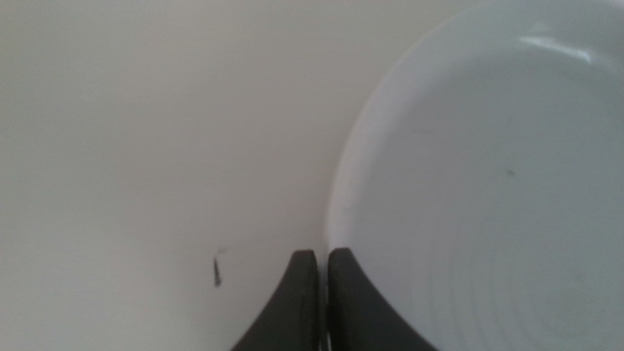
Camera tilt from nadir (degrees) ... 17
